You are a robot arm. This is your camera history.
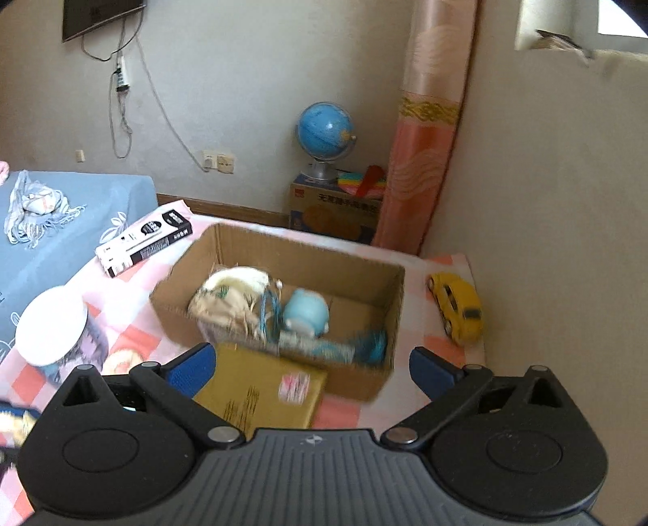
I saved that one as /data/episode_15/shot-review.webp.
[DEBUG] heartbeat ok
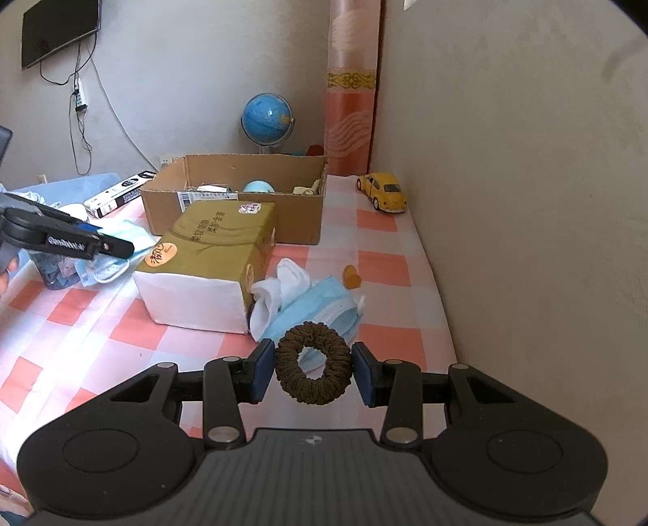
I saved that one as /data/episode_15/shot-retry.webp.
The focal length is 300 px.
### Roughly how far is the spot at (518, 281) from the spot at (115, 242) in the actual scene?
30.3cm.

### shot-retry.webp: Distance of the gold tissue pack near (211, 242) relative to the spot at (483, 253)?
22.5cm.

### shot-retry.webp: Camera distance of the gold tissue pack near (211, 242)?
24.2cm.

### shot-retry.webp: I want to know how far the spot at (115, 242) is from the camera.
21.0cm.

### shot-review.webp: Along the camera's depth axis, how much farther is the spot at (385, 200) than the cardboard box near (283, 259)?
48.6cm.

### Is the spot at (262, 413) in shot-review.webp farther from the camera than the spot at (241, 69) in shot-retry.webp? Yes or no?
No.

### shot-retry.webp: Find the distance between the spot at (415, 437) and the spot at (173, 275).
20.4cm.

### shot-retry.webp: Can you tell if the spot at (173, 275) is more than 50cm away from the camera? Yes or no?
No.

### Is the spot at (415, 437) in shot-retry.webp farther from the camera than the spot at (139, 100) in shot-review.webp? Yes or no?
No.

